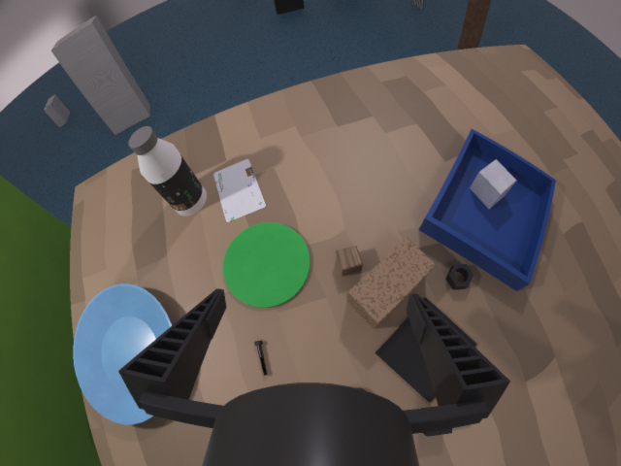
Measured from the camera, the coaster at (x=266, y=265) is 13 inches away.
The depth of the plate at (x=114, y=345) is 12 inches.
From the viewpoint of this photo, the block at (x=348, y=260) is 12 inches away.
Of the card at (x=239, y=190) and the bottle at (x=168, y=172), the camera is farther from the card.
The actual distance between the box at (x=389, y=282) and the card at (x=239, y=190) is close to 9 inches.
